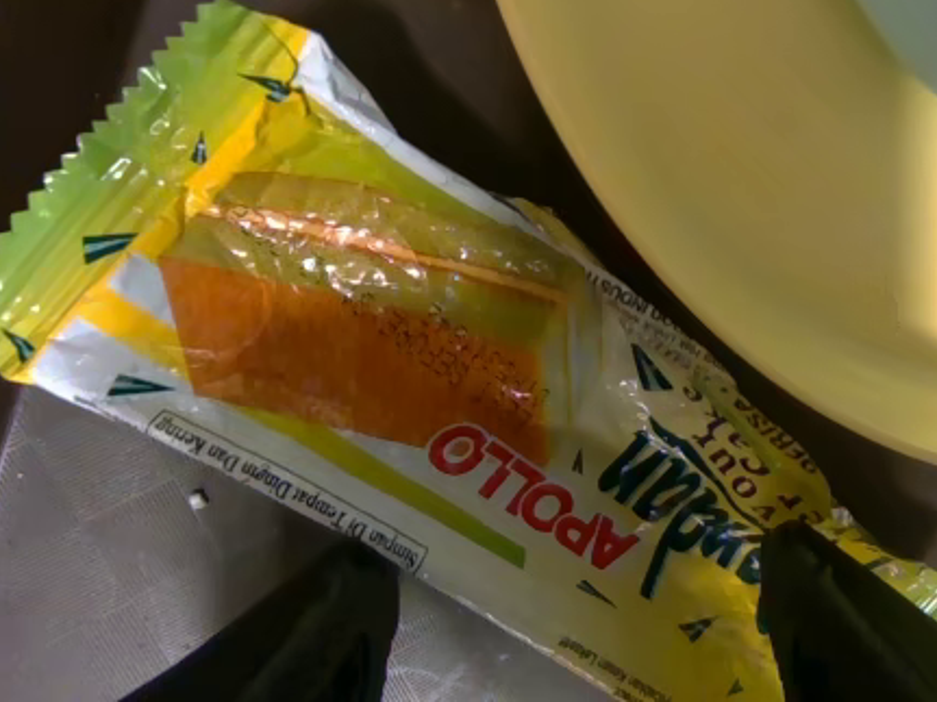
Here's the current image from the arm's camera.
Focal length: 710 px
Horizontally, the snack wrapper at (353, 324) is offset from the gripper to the left.
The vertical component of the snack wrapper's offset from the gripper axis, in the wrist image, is 35 mm up.
